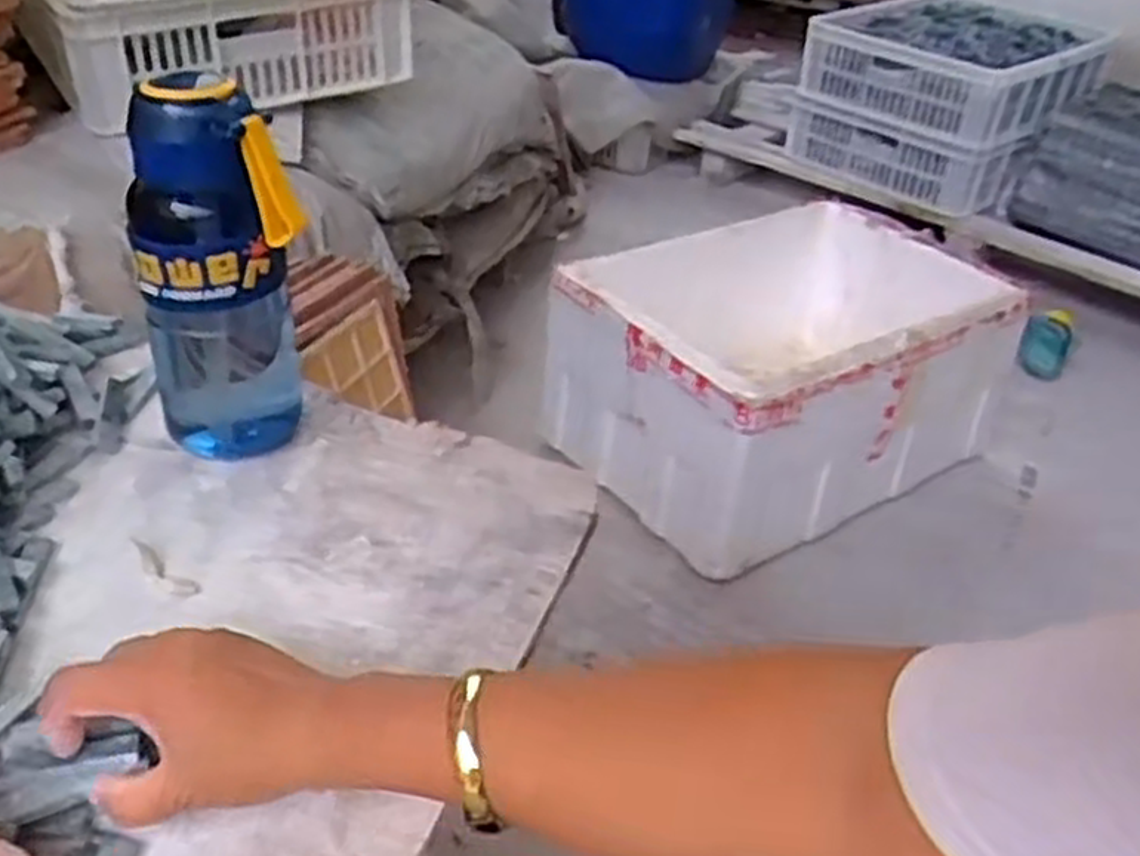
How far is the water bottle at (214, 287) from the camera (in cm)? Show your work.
Endpoints: (214, 72), (214, 458)
Actual size ≈ 22.1 cm
Apparent size = 458 - 72 = 386 px
Focal length ≈ 1100 px
Depth = focal length * actual size / apparent size = 1100 * 22.1 / 386 = 63.0 cm
